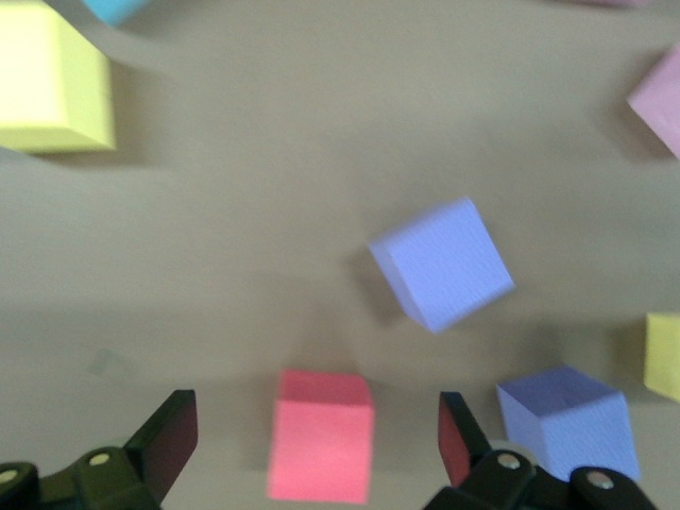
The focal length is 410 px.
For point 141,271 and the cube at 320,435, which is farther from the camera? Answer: Point 141,271
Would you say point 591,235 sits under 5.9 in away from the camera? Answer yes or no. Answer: No
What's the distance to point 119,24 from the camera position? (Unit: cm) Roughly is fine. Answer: Approx. 27 cm
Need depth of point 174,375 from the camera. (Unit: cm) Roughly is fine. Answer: Approx. 29 cm
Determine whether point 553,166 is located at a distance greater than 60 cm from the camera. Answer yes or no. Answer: No
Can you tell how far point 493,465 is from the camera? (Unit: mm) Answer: Approx. 103 mm
